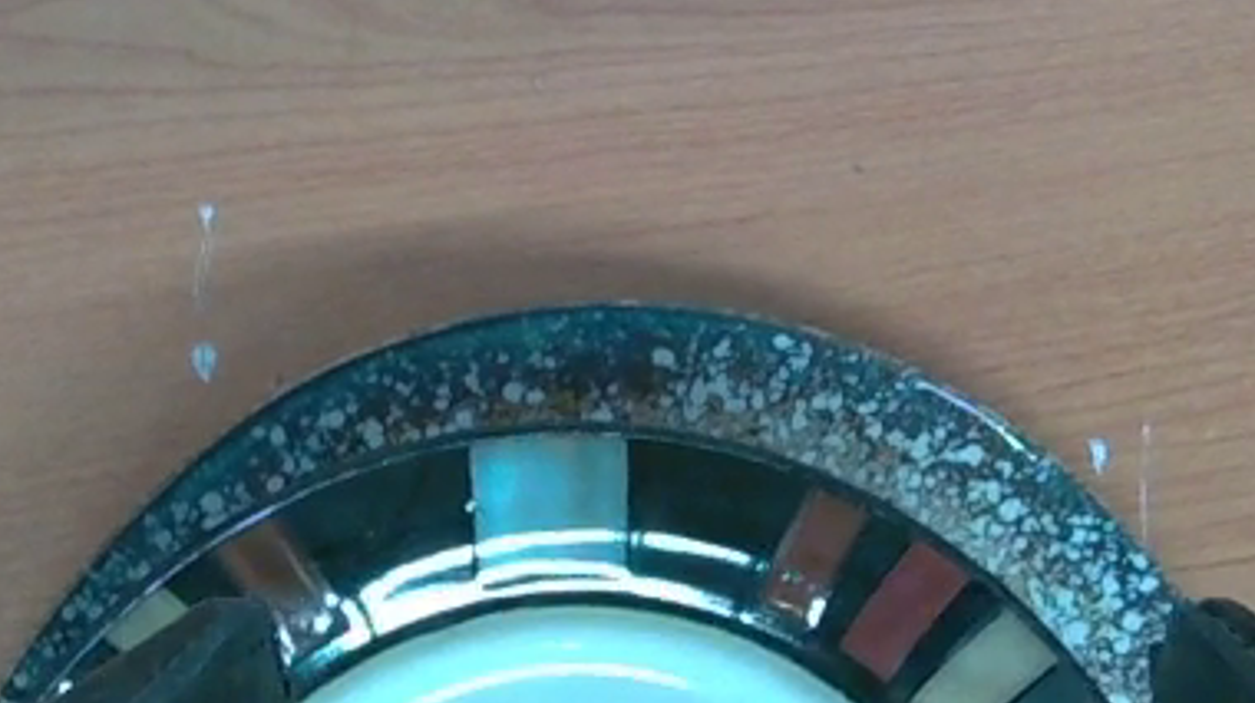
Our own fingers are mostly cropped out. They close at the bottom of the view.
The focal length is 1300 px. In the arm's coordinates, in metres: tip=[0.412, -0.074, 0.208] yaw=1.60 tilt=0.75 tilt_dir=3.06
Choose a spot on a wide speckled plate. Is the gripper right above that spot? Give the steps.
Wide speckled plate: at (718, 665)
Going straight down, the gripper lands at: (636, 647)
Offset right in the picture ≈ 0.014 m
Offset up in the picture ≈ -0.002 m
Picture right, in the arm's axes = (cos(yaw), sin(yaw)) = (cos(1.60), sin(1.60)) = (-0.029, 1.000)
Picture up, in the arm's axes = (-sin(yaw), cos(yaw)) = (-1.000, -0.029)
Move = offset right * picture right + offset up * picture up = 0.014 * (-0.029, 1.000) + (-0.002) * (-1.000, -0.029) = (0.002, 0.014) m
Goal = tip + move = (0.412, -0.074) + (0.002, 0.014) = (0.414, -0.060) m
Length of the move = sqrt(0.002^2 + 0.014^2) = 0.014 m
Lined up (within 0.02 m)? 0.014 < 0.02, so yes
